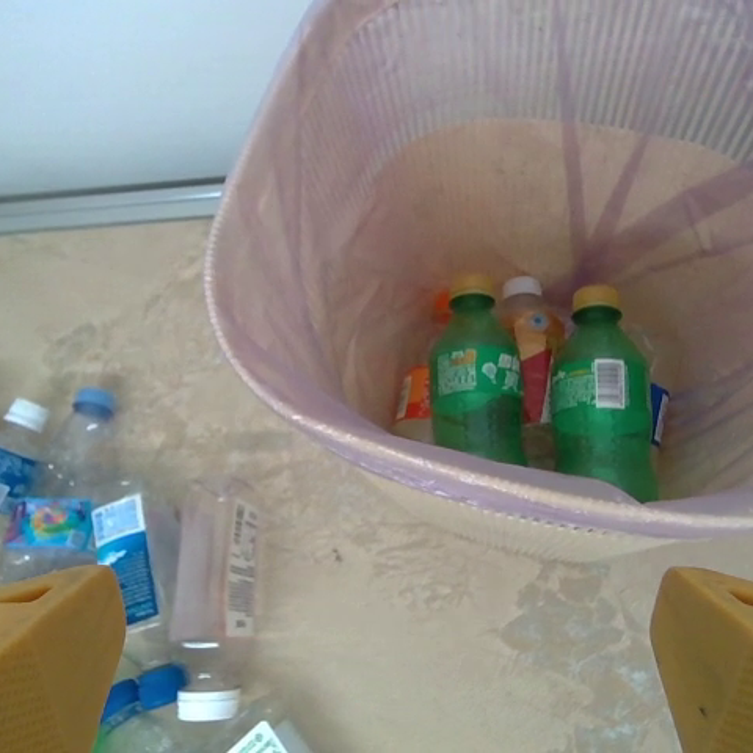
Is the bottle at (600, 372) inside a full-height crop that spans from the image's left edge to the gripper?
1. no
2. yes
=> 1
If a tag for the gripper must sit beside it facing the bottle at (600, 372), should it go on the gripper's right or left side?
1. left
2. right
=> 2
